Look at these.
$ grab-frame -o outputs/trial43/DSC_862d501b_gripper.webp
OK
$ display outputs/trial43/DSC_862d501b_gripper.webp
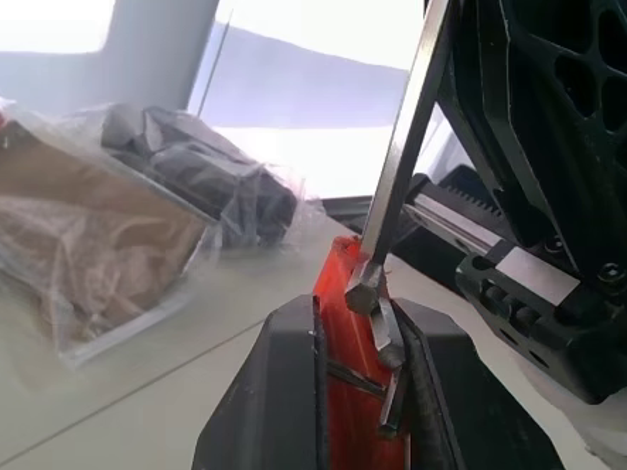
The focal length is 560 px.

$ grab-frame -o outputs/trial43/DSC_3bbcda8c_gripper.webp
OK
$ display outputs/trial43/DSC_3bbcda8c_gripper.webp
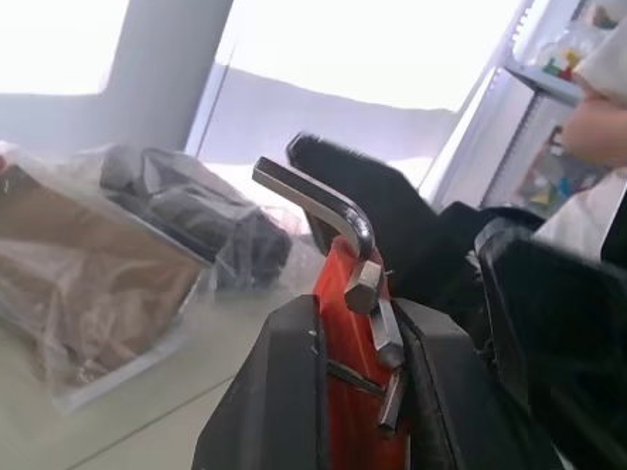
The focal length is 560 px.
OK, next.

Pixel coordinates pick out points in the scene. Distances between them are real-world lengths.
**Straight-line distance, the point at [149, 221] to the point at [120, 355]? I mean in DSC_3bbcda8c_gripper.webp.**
21 cm

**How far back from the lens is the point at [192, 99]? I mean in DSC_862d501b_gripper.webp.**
109 cm

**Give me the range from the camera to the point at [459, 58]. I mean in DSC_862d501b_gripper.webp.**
9 cm

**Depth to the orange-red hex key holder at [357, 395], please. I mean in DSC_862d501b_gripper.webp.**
8 cm

